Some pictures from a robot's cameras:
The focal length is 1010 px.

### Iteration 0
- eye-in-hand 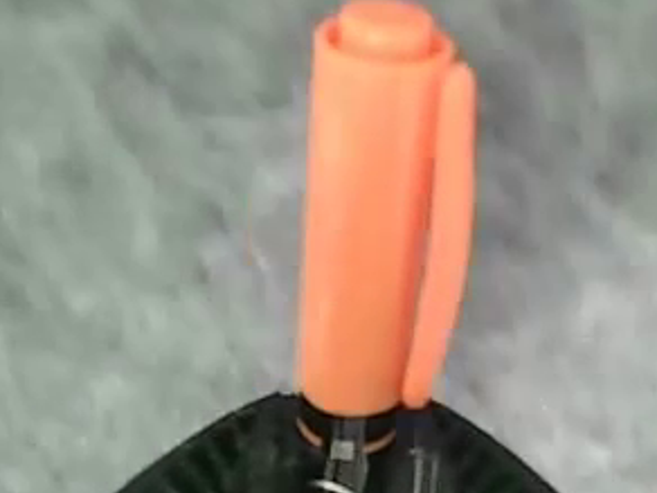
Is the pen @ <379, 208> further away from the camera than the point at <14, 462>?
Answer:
No
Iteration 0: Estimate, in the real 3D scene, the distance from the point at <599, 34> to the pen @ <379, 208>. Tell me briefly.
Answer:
The distance is about 3.8 centimetres.

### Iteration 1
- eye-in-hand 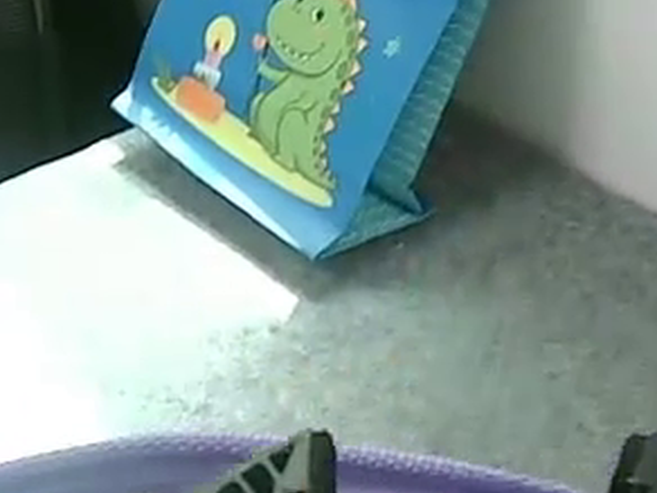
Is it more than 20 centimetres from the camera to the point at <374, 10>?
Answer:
Yes
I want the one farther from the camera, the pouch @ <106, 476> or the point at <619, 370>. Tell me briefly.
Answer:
I'd go with the point at <619, 370>.
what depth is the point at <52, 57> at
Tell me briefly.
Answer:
Looks like 73.9 centimetres.
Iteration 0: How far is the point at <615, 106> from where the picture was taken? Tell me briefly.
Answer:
Estimated at 12.7 centimetres.
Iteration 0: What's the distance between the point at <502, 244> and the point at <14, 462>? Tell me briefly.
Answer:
~9.4 centimetres

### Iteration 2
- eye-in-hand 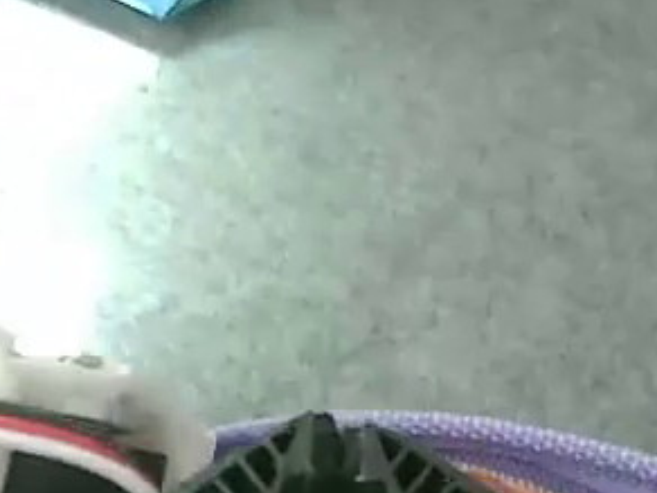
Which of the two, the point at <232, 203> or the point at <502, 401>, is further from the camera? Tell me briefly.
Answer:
The point at <232, 203>, I'd say.
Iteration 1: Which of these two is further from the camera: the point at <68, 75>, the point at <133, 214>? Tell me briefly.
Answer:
The point at <68, 75> is farther.

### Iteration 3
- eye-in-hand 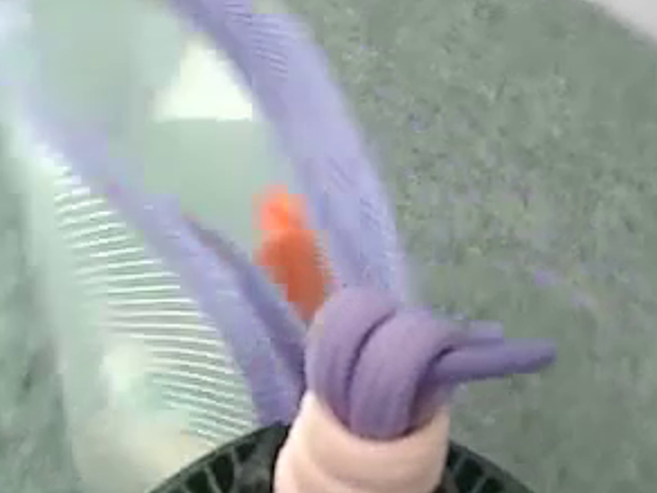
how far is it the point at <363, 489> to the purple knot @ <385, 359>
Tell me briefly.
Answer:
Roughly 1.5 centimetres in a straight line.
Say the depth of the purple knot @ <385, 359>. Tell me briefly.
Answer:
Around 10.4 centimetres.
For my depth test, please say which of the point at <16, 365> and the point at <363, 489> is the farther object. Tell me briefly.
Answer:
The point at <16, 365> is deeper.

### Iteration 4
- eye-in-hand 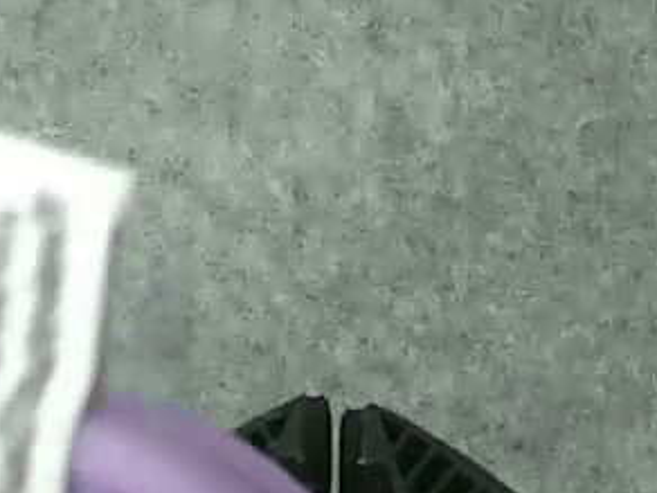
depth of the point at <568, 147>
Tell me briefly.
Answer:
It's about 24.3 centimetres away.
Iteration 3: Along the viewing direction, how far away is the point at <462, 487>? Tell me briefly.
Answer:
11.6 centimetres from the camera.
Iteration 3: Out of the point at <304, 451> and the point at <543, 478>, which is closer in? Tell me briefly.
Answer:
It looks like the point at <304, 451> is nearer.

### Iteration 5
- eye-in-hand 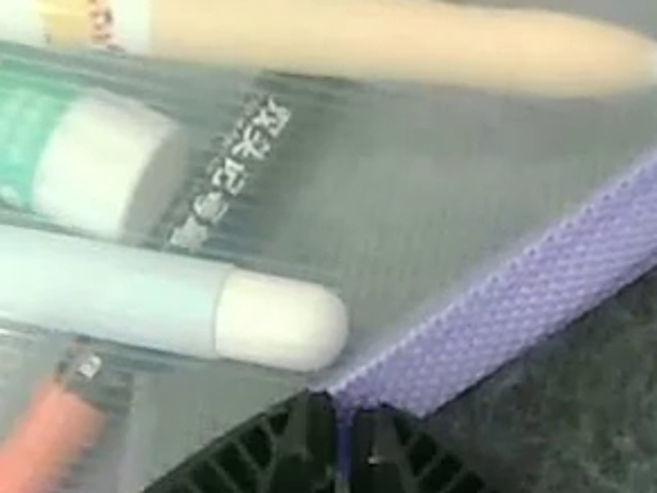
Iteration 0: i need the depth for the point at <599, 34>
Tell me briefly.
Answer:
12.0 centimetres from the camera.
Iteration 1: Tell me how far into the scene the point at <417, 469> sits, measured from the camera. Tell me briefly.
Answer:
Depth: 16.0 centimetres.
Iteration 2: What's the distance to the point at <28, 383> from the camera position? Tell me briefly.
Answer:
Somewhere near 12.9 centimetres.
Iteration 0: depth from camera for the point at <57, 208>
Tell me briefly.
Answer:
Roughly 14.0 centimetres from the viewpoint.
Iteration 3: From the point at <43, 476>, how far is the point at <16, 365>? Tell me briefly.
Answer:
Close to 4.2 centimetres.
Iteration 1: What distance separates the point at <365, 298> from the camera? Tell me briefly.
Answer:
Approximately 48.7 centimetres.
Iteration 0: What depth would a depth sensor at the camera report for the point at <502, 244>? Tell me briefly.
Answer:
I'd say 14.3 centimetres.
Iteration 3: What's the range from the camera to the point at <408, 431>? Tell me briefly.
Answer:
About 10.9 centimetres from the camera.
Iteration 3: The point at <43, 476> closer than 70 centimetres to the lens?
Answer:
Yes
